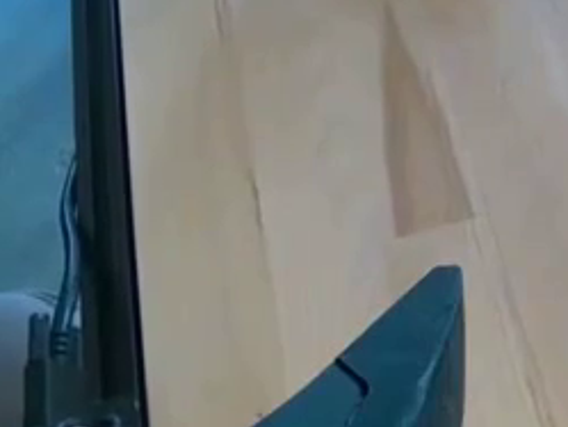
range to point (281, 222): 12.1 in.
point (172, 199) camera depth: 12.8 in.
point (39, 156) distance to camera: 55.6 in.
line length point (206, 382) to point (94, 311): 2.1 in.
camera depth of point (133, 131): 13.6 in.
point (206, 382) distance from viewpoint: 11.4 in.
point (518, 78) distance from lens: 12.0 in.
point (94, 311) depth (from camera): 12.2 in.
